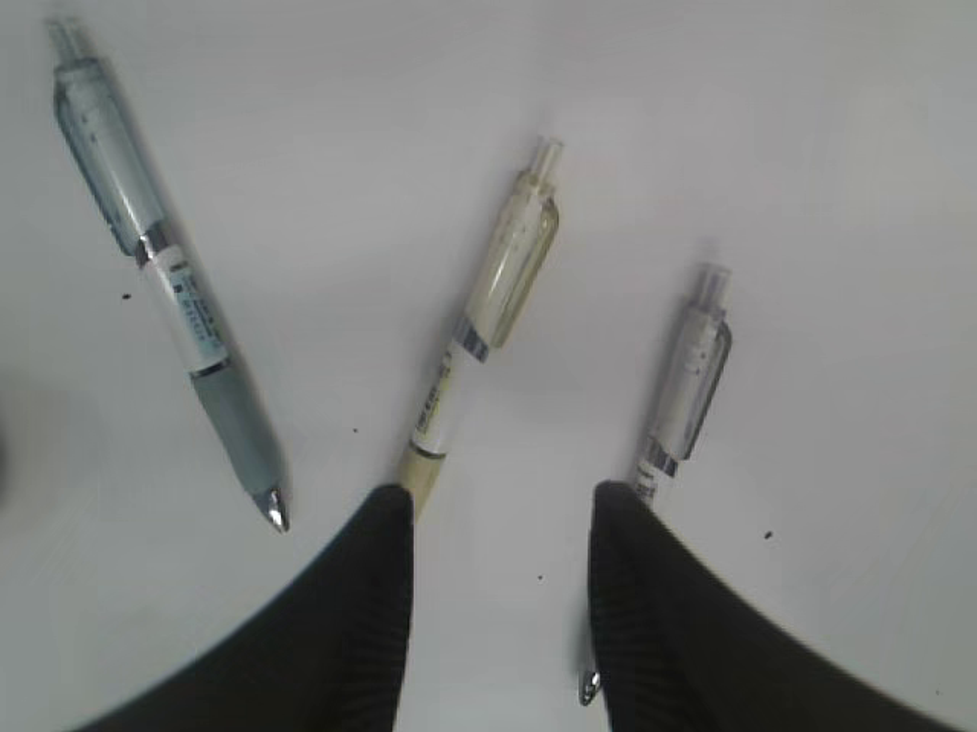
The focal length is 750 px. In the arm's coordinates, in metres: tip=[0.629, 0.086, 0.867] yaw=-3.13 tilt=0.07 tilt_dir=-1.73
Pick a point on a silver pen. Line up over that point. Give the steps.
Silver pen: at (86, 107)
Where the gripper would land: (495, 353)
Gap right in the picture ≈ -0.101 m
Gap up in the picture ≈ 0.066 m
Picture right, in the arm's axes = (cos(yaw), sin(yaw)) = (cos(-3.13), sin(-3.13)) = (-1.000, -0.012)
Picture up, in the arm's axes = (-sin(yaw), cos(yaw)) = (0.012, -1.000)
Move = gap right * picture right + gap up * picture up = -0.101 * (-1.000, -0.012) + 0.066 * (0.012, -1.000) = (0.102, -0.065) m
Goal = tip + move = (0.629, 0.086) + (0.102, -0.065) = (0.731, 0.021) m
Distance to move = sqrt(0.102^2 + (-0.065)^2) = 0.121 m
Lined up before the move (within 0.02 m)? 0.121 >= 0.02, so no
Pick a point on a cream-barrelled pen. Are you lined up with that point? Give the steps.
Cream-barrelled pen: at (527, 224)
Where the gripper would land: (495, 353)
Gap right in the picture ≈ 0.008 m
Gap up in the picture ≈ 0.037 m
Picture right, in the arm's axes = (cos(yaw), sin(yaw)) = (cos(-3.13), sin(-3.13)) = (-1.000, -0.012)
Picture up, in the arm's axes = (-sin(yaw), cos(yaw)) = (0.012, -1.000)
Move = gap right * picture right + gap up * picture up = 0.008 * (-1.000, -0.012) + 0.037 * (0.012, -1.000) = (-0.008, -0.037) m
Goal = tip + move = (0.629, 0.086) + (-0.008, -0.037) = (0.621, 0.049) m
Distance to move = sqrt((-0.008)^2 + (-0.037)^2) = 0.038 m
Lined up (within 0.02 m)? 0.038 >= 0.02, so no
